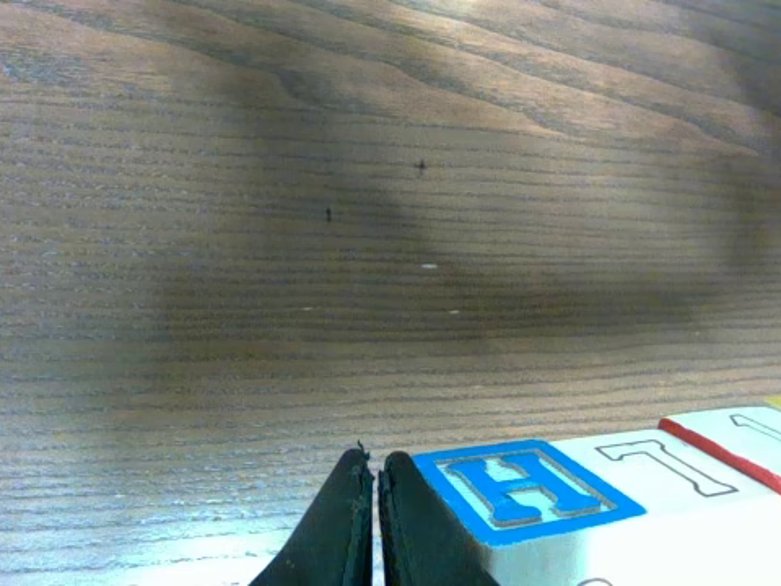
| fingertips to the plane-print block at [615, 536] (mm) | 41 |
